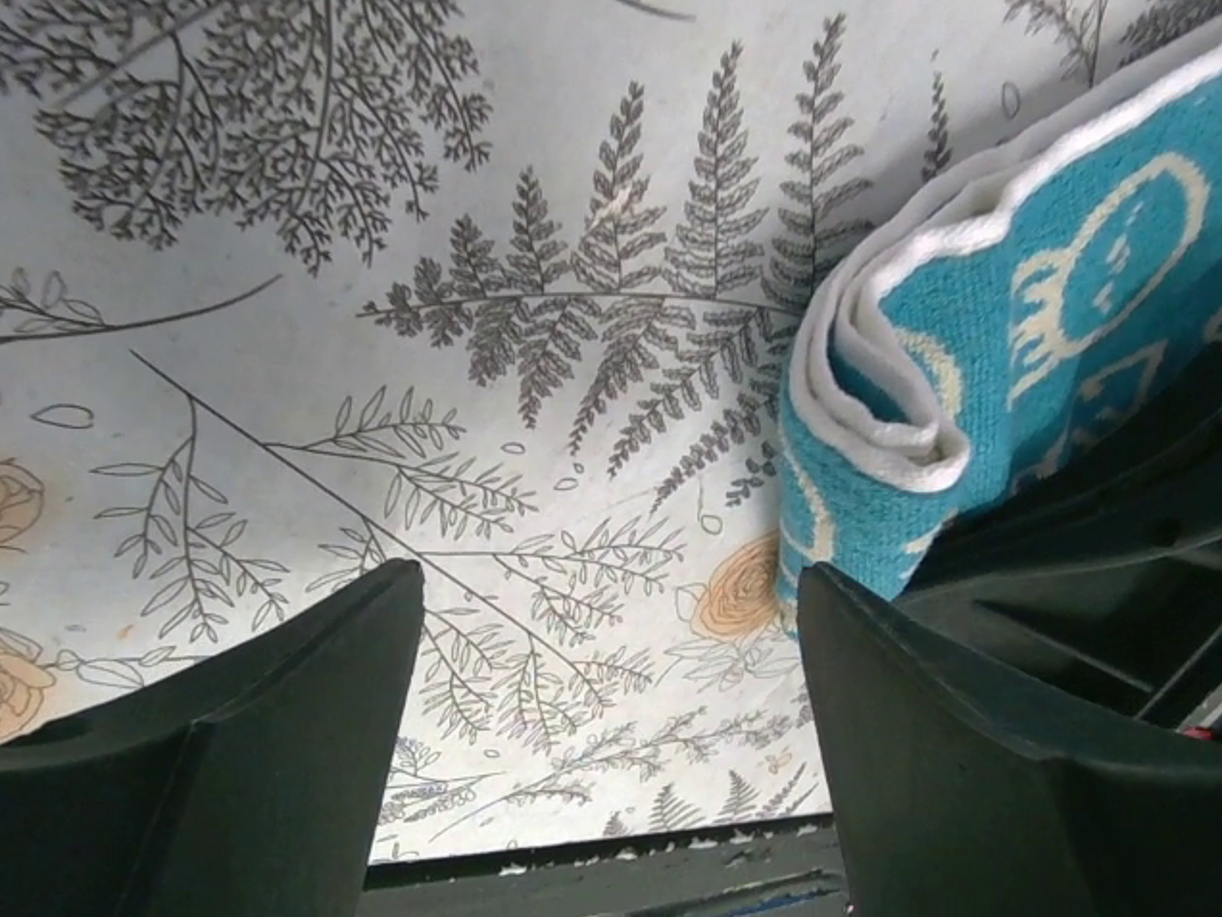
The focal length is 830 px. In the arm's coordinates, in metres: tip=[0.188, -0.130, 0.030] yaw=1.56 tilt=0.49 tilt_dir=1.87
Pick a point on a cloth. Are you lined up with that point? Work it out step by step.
Cloth: at (1000, 325)
Where the gripper would land: (547, 483)
Offset right in the picture ≈ 0.091 m
Offset up in the picture ≈ 0.024 m
Picture right, in the arm's axes = (cos(yaw), sin(yaw)) = (cos(1.56), sin(1.56)) = (0.011, 1.000)
Picture up, in the arm's axes = (-sin(yaw), cos(yaw)) = (-1.000, 0.011)
Move = offset right × picture right + offset up × picture up = 0.091 × (0.011, 1.000) + 0.024 × (-1.000, 0.011) = (-0.023, 0.091) m
New position = tip + move = (0.188, -0.130) + (-0.023, 0.091) = (0.165, -0.039) m
Distance to move = √((-0.023)² + 0.091²) = 0.094 m
Lined up (within 0.02 m)? 0.094 ≥ 0.02, so no
